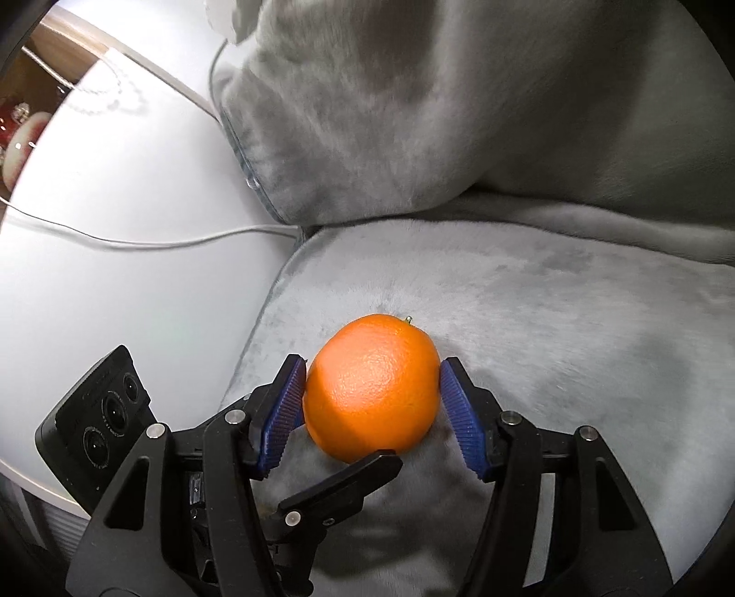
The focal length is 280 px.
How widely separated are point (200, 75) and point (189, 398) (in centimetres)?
38.8

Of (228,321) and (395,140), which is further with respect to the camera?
(228,321)

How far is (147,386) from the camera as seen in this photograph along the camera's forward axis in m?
0.243

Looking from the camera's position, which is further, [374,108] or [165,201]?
[165,201]

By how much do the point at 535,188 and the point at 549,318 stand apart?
8.8cm

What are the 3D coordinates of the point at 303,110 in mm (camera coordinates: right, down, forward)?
(-54, -147, 194)

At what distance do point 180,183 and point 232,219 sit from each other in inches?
2.98

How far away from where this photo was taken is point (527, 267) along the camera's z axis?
0.519ft

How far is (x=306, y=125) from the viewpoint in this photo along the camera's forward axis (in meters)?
0.206

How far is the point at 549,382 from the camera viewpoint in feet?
0.399

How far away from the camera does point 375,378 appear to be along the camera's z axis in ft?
0.359

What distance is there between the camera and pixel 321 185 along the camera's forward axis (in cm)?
25.3

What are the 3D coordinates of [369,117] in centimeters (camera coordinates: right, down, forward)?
(0.0, -11.9, 17.0)

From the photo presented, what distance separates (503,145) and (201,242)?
11.53 inches

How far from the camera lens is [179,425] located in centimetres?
27.0

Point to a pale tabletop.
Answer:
(115, 299)

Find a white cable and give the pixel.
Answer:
[151,244]

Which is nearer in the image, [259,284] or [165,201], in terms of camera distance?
[165,201]

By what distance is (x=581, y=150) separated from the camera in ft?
0.353
